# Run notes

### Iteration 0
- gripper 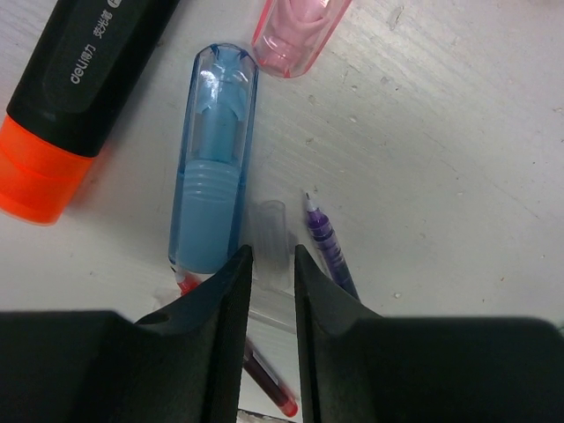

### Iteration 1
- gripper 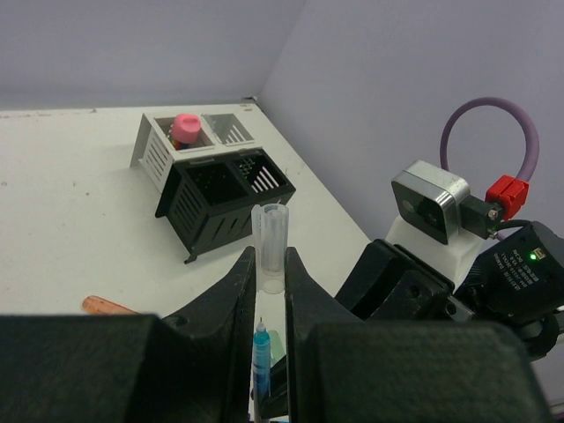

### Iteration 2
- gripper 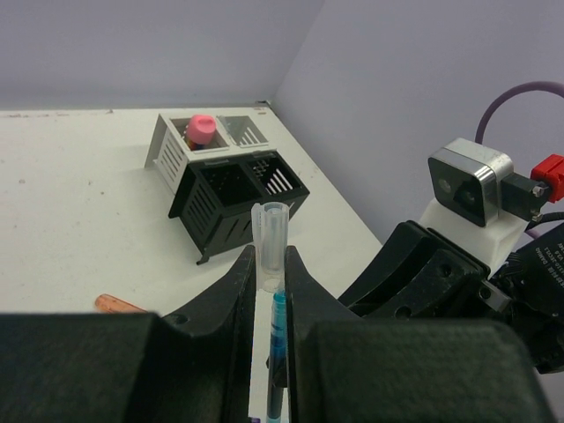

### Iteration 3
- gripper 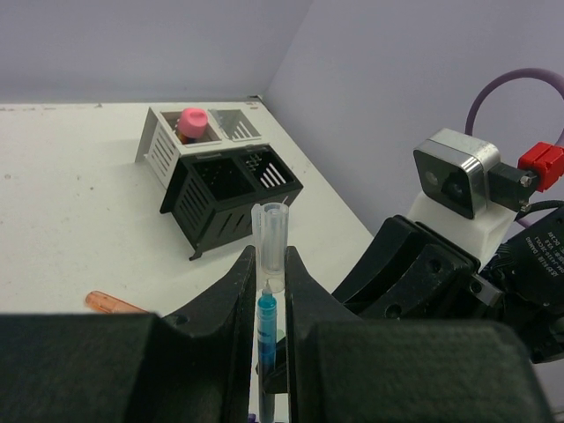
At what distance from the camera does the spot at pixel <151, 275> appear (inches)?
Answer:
19.9 inches
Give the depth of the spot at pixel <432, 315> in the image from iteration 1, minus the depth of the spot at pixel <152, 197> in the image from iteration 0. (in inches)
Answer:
2.7 inches
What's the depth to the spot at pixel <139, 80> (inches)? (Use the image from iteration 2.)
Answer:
28.8 inches
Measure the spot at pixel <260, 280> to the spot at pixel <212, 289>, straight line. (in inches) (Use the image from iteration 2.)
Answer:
2.0 inches
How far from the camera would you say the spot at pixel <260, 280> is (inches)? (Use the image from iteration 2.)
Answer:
5.8 inches
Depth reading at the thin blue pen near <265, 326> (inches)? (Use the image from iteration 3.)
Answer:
6.5 inches
